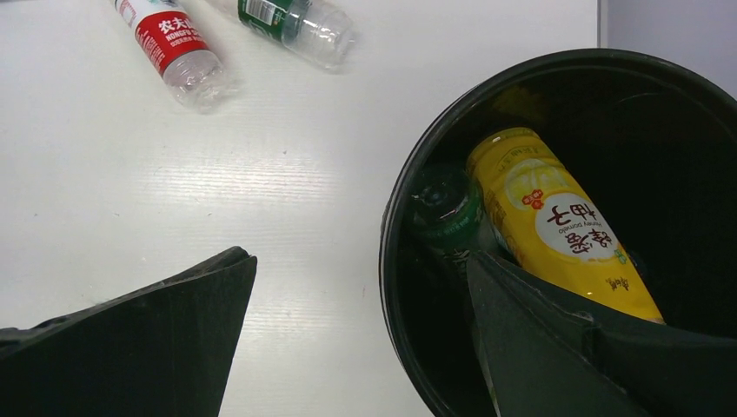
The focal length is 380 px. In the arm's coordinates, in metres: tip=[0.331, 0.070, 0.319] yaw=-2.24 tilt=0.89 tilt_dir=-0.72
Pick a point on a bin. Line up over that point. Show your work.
Bin: pixel (391, 234)
Spot straight below the gripper: (345, 225)
Gap right in the picture ≈ 0.018 m
Gap up in the picture ≈ 0.004 m
Picture right, in the arm's axes = (cos(yaw), sin(yaw)) = (cos(-2.24), sin(-2.24)) = (-0.620, -0.784)
Picture up, in the arm's axes = (-sin(yaw), cos(yaw)) = (0.784, -0.620)
Move = gap right × picture right + gap up × picture up = 0.018 × (-0.620, -0.784) + 0.004 × (0.784, -0.620) = (-0.008, -0.017) m
Target = tip + move = (0.331, 0.070) + (-0.008, -0.017) = (0.323, 0.053) m
Length of the move = √((-0.008)² + (-0.017)²) = 0.019 m
Lined up before moving (within 0.02 m)? 0.019 < 0.02, so yes
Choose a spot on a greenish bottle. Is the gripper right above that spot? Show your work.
Greenish bottle: pixel (448, 208)
Spot straight below the gripper: (345, 225)
Gap right in the picture ≈ 0.075 m
Gap up in the picture ≈ 0.020 m
Picture right, in the arm's axes = (cos(yaw), sin(yaw)) = (cos(-2.24), sin(-2.24)) = (-0.620, -0.784)
Picture up, in the arm's axes = (-sin(yaw), cos(yaw)) = (0.784, -0.620)
Move = gap right × picture right + gap up × picture up = 0.075 × (-0.620, -0.784) + 0.020 × (0.784, -0.620) = (-0.031, -0.071) m
Target = tip + move = (0.331, 0.070) + (-0.031, -0.071) = (0.300, -0.001) m
Length of the move = √((-0.031)² + (-0.071)²) = 0.077 m
Lined up (within 0.02 m)? 0.077 ≥ 0.02, so no
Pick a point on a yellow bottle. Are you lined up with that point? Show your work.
Yellow bottle: pixel (556, 221)
Spot straight below the gripper: (345, 225)
Gap right in the picture ≈ 0.133 m
Gap up in the picture ≈ 0.011 m
Picture right, in the arm's axes = (cos(yaw), sin(yaw)) = (cos(-2.24), sin(-2.24)) = (-0.620, -0.784)
Picture up, in the arm's axes = (-sin(yaw), cos(yaw)) = (0.784, -0.620)
Move = gap right × picture right + gap up × picture up = 0.133 × (-0.620, -0.784) + 0.011 × (0.784, -0.620) = (-0.074, -0.111) m
Target = tip + move = (0.331, 0.070) + (-0.074, -0.111) = (0.257, -0.041) m
Length of the move = √((-0.074)² + (-0.111)²) = 0.133 m
Lined up (within 0.02 m)? 0.133 ≥ 0.02, so no
